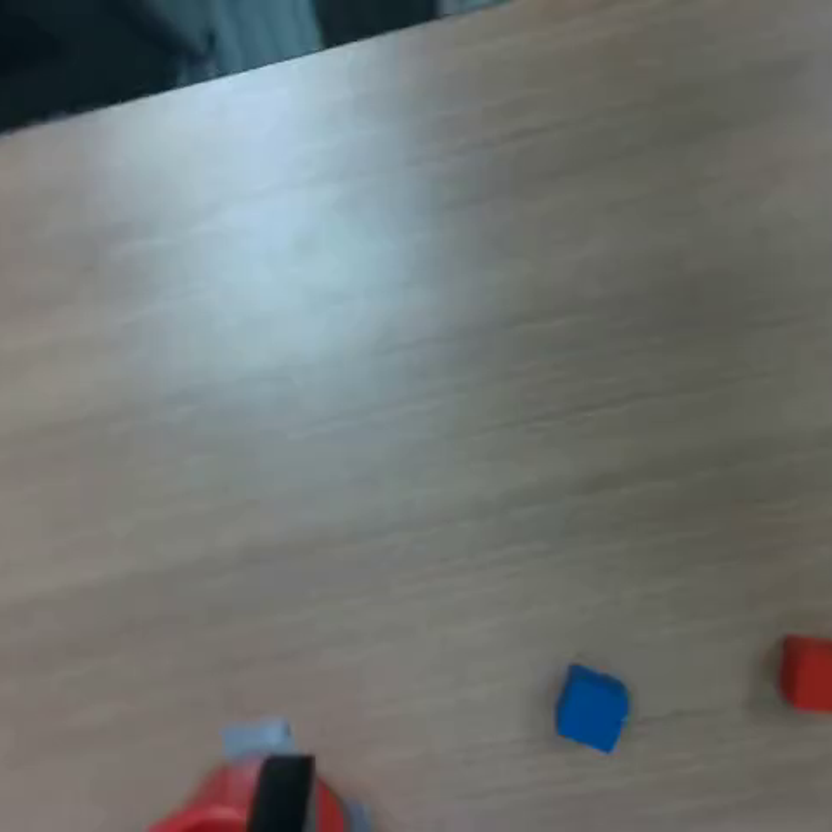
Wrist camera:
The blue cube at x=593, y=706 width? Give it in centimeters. 2.8cm
